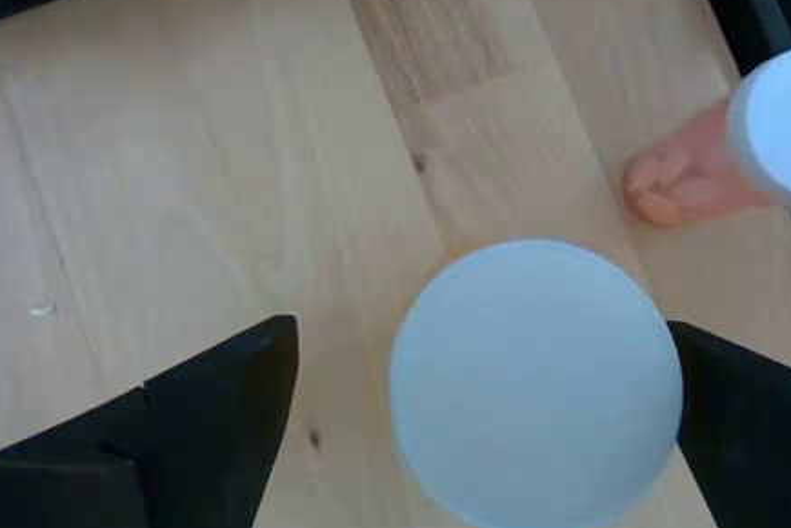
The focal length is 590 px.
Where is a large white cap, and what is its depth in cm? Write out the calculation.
Pixel: (539, 379)
Edge pixels: (390, 390), (680, 390)
Size in pixels = 680 - 390 = 290 px
True size ≈ 4.3 cm
Depth = focal length * true size / size in pixels = 590 * 4.3 / 290 = 8.7 cm
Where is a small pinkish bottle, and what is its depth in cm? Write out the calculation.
Pixel: (790, 144)
Edge pixels: (747, 78), (766, 204)
Size in pixels = sqrt((766 - 747)^2 + (204 - 78)^2) = 127 px
True size ≈ 2.2 cm
Depth = focal length * true size / size in pixels = 590 * 2.2 / 127 = 10.2 cm
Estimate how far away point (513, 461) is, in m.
0.085
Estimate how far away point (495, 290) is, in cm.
8.8
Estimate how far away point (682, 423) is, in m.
0.096
